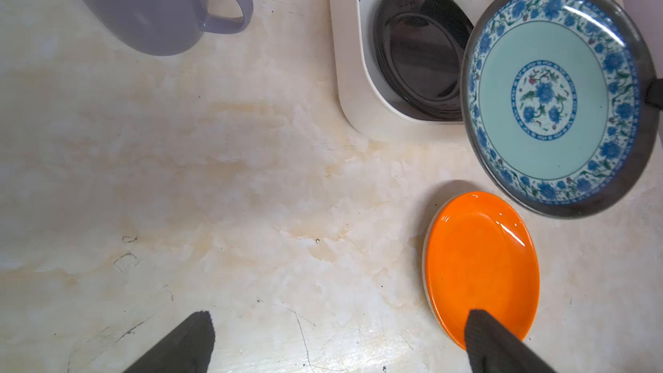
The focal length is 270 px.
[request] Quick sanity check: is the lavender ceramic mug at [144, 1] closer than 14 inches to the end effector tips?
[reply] Yep.
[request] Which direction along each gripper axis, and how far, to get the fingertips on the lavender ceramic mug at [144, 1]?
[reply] Left: 4.6 inches / up: 4.1 inches / forward: 5.3 inches.
